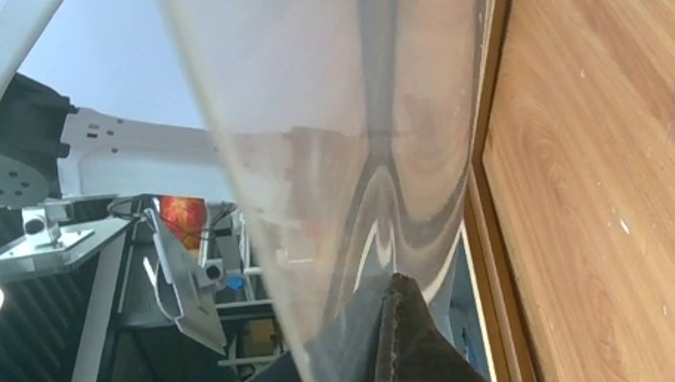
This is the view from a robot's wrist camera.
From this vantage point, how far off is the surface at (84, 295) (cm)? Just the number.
470.5
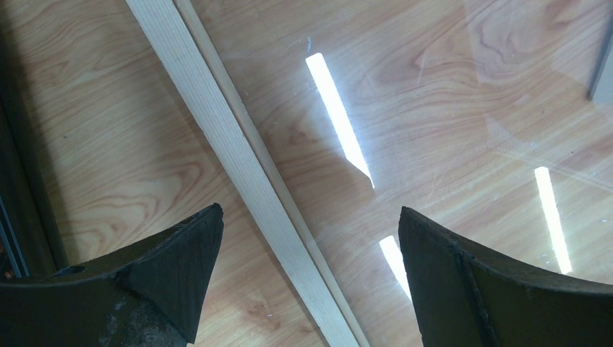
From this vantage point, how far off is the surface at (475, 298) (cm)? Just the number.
8.1
